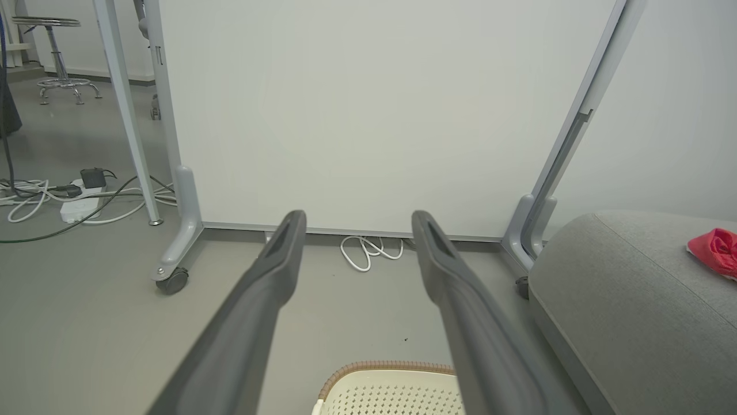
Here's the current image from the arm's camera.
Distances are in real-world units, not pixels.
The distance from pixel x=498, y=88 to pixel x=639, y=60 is 35.8 cm.
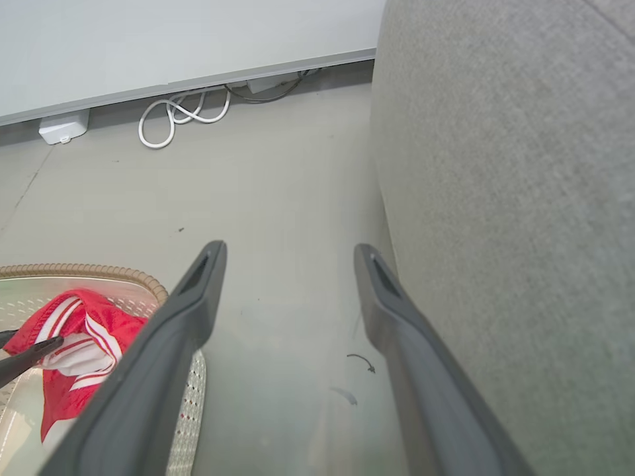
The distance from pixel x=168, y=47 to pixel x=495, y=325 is 64.4 cm.
